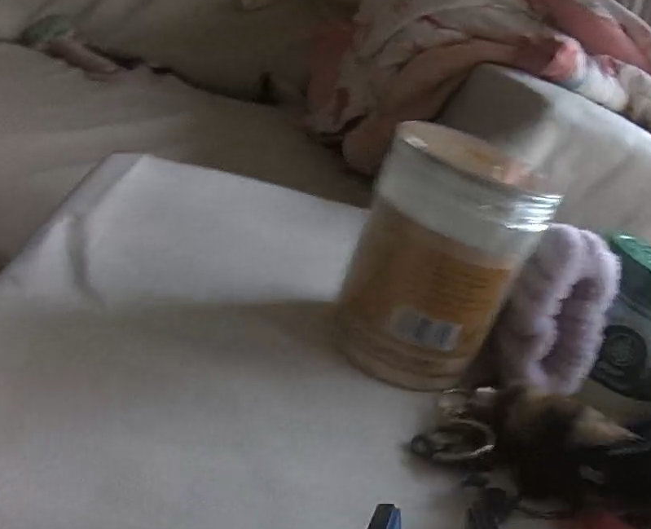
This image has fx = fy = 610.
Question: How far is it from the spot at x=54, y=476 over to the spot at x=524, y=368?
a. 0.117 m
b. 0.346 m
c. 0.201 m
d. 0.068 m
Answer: c.

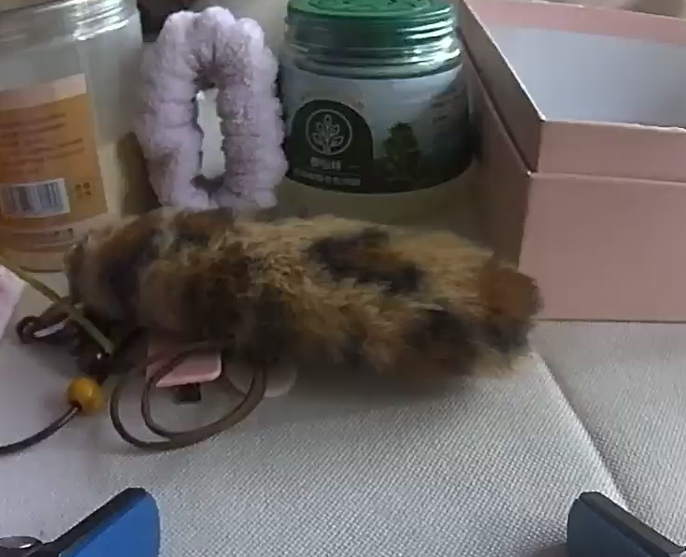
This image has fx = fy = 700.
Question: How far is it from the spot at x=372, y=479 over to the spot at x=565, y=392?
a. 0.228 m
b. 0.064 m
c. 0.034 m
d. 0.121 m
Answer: b.

